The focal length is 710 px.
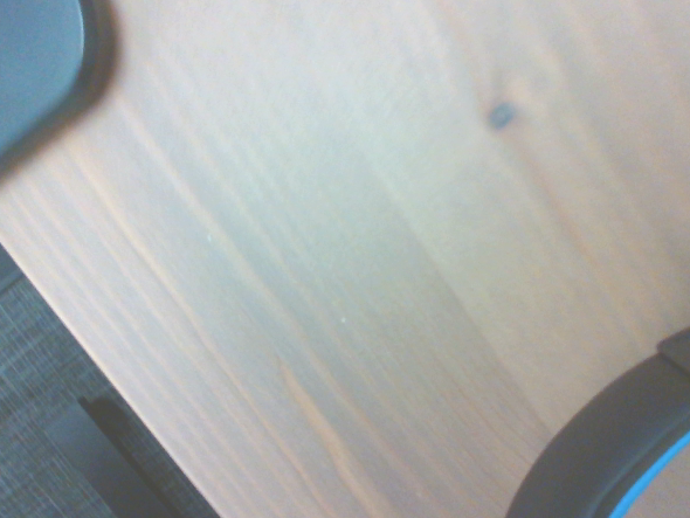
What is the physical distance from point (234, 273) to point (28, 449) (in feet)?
3.141

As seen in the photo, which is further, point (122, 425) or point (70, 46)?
point (122, 425)

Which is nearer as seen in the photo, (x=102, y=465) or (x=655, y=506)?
(x=655, y=506)

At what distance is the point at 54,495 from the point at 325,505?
950 mm

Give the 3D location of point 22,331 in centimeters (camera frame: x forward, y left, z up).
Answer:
(99.0, 44.3, -10.0)

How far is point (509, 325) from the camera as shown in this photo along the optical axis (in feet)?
0.587

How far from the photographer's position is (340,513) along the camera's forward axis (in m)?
0.197

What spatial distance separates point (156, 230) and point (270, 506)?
83mm

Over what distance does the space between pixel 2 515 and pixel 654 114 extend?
43.49 inches

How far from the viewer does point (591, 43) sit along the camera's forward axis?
0.161 m

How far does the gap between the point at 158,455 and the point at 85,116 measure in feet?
2.995

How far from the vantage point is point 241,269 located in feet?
0.599

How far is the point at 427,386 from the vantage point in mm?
185

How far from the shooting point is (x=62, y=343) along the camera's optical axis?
0.988 metres

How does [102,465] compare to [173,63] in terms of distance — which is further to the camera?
[102,465]

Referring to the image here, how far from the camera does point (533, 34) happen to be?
0.162 m

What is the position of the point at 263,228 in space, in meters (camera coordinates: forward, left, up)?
(0.179, 0.021, 0.008)

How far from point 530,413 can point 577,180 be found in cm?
6.1

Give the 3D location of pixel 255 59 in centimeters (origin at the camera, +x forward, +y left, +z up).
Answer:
(16.9, 2.1, 4.8)

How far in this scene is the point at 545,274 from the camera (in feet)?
0.574

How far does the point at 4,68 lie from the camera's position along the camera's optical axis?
168 mm
